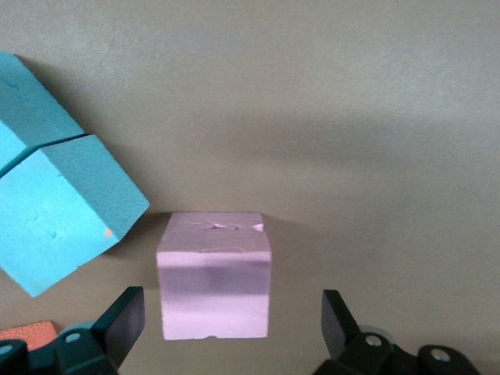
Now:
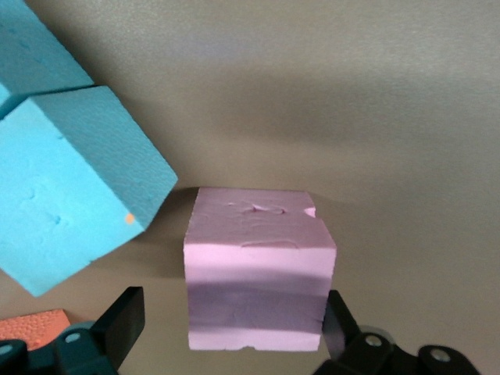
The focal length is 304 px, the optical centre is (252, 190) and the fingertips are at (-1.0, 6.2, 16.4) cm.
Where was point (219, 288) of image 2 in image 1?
[185, 287]
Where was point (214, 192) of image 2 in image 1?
[184, 215]
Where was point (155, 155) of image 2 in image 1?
[130, 186]
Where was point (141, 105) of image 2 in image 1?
[121, 148]
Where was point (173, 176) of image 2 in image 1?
[145, 202]
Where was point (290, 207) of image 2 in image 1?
[242, 224]
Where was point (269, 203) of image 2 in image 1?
[226, 222]
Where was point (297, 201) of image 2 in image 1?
[249, 219]
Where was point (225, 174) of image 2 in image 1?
[191, 200]
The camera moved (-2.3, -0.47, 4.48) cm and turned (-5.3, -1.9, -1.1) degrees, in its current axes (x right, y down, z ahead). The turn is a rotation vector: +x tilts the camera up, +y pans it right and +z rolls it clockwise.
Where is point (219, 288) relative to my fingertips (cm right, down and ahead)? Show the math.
In image 1: (185, 287)
Lens distortion: small
Without the rotation = (185, 287) rotated by (5.3, 1.9, 1.1) degrees = (195, 255)
Shift in y = 255 - 288 = -33 px
Pixels from centre = 255 - 190 = 65 px
Depth = (focal length * move down - pixels from centre * move ahead) / shift = (304 * (-0.47) - 65 * 4.48) / (-33) = (-142.88 - 291.2) / (-33) = -434.08 / (-33) = 13.2 cm
Right of the camera = (x - centre x) * depth / focal length = (219 - 252) * 13.2 / 304 = -1.4 cm
Down from the camera = (y - centre y) * depth / focal length = (288 - 190) * 13.2 / 304 = 4.3 cm
Offset = (right, down, depth) - fingertips = (-1.4, 4.3, 13.2) - (-1.0, 6.2, 16.4) = (-0.4, -1.9, -3.2) cm
Between the fingers? no
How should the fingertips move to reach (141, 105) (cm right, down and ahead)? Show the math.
In image 1: (121, 148)
Lens distortion: small
Without the rotation = (121, 148) rotated by (5.3, 1.9, 1.1) degrees = (132, 117)
Shift in y = 117 - 105 = 12 px
Pixels from centre = 117 - 190 = -73 px
Depth = (focal length * move down - pixels from centre * move ahead) / shift = (304 * (-0.47) - (-73) * 4.48) / 12 = (-142.88 - (-327.04)) / 12 = 184.16 / 12 = 15.3 cm
Right of the camera = (x - centre x) * depth / focal length = (141 - 252) * 15.3 / 304 = -5.6 cm
Down from the camera = (y - centre y) * depth / focal length = (105 - 190) * 15.3 / 304 = -4.3 cm
Offset = (right, down, depth) - fingertips = (-5.6, -4.3, 15.3) - (-1.0, 6.2, 16.4) = (-4.6, -10.5, -1.1) cm
Between the fingers? no
